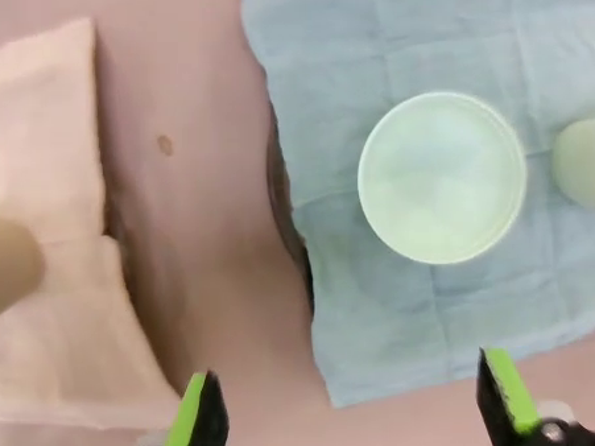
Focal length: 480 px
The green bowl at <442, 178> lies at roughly 32 cm from the camera.
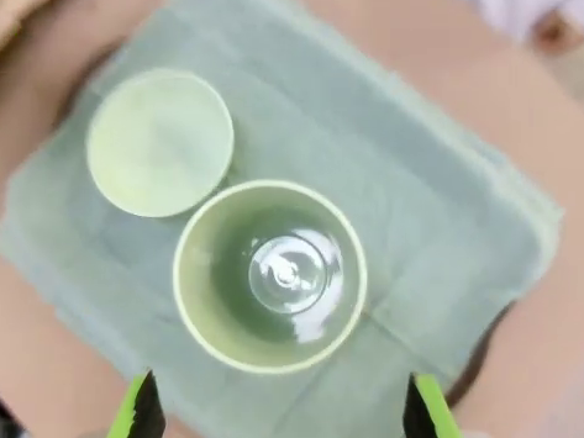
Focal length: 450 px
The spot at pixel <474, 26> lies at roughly 38 cm from the camera.
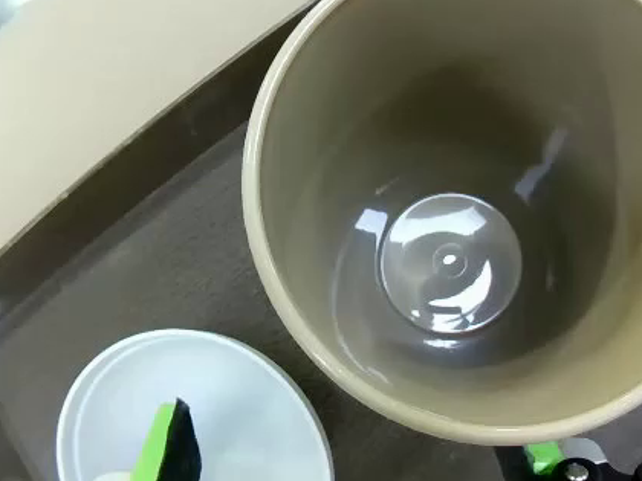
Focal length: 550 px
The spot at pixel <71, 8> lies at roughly 27 cm from the camera.
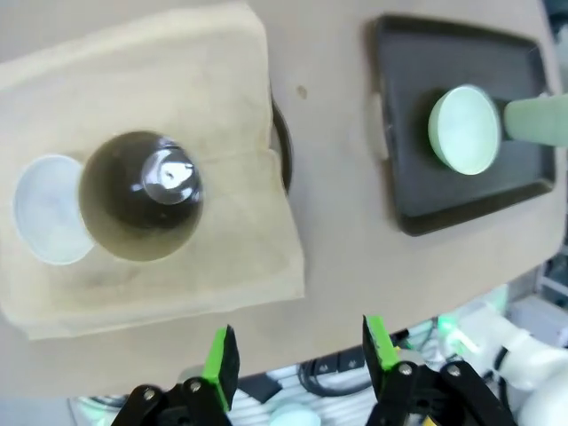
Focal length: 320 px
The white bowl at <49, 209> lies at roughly 28 cm from the camera.
